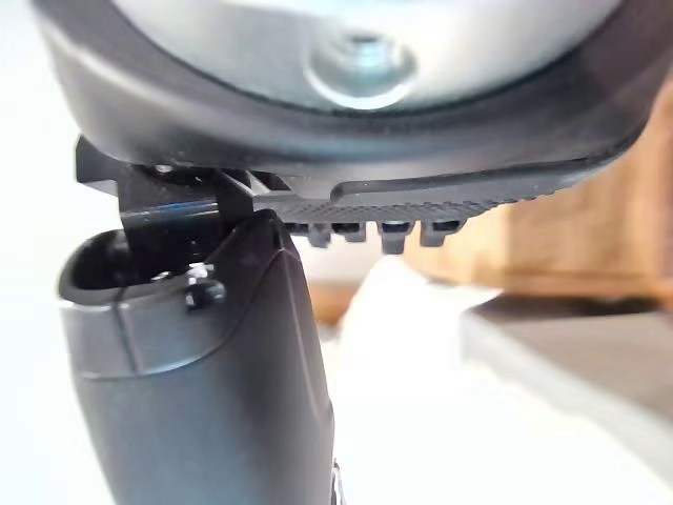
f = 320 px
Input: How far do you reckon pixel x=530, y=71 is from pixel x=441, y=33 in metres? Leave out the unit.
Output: 0.017
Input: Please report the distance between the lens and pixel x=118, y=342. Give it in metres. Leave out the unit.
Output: 0.044
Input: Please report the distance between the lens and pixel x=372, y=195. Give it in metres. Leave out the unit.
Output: 0.068
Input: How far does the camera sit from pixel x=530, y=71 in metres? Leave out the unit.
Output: 0.047
